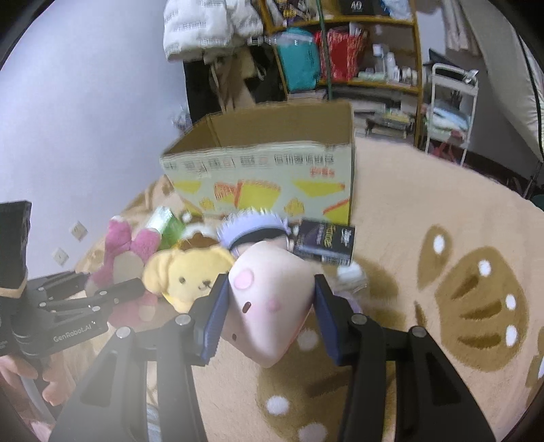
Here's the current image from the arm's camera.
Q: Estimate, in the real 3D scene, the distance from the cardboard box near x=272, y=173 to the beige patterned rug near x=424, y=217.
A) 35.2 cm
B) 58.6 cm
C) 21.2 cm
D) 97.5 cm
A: C)
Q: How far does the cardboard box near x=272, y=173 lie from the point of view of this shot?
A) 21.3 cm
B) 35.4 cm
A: A)
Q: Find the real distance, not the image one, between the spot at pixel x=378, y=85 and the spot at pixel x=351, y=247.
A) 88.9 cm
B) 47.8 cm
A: A)
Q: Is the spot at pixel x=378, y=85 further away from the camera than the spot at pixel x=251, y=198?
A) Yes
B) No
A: A)
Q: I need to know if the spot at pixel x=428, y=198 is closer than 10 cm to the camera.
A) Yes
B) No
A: B)
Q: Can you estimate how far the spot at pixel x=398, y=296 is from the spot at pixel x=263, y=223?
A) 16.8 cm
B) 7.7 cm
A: A)
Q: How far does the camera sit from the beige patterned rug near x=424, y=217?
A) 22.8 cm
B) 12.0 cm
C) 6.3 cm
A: A)
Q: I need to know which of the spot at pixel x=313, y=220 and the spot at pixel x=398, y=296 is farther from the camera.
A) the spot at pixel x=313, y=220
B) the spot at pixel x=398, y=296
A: A)
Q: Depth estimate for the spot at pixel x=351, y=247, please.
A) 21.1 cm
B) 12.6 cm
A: A)
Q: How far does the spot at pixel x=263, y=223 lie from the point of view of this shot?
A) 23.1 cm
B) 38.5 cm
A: A)
